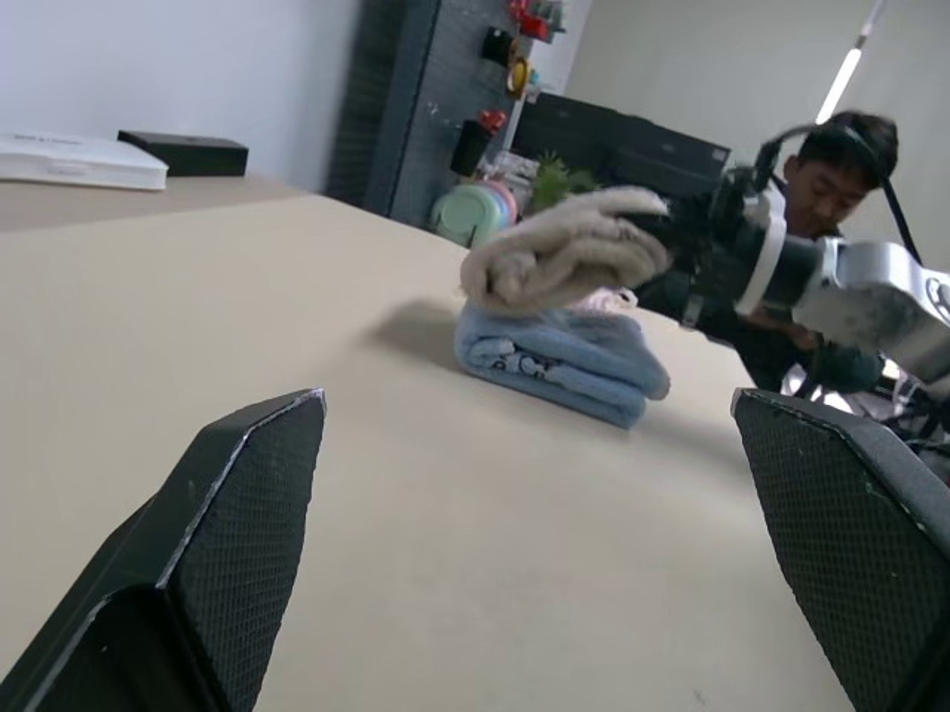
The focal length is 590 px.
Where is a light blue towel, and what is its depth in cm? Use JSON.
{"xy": [591, 364], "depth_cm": 39.5}
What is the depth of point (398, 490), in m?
0.256
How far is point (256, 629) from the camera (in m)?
0.073
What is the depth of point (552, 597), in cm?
22.3
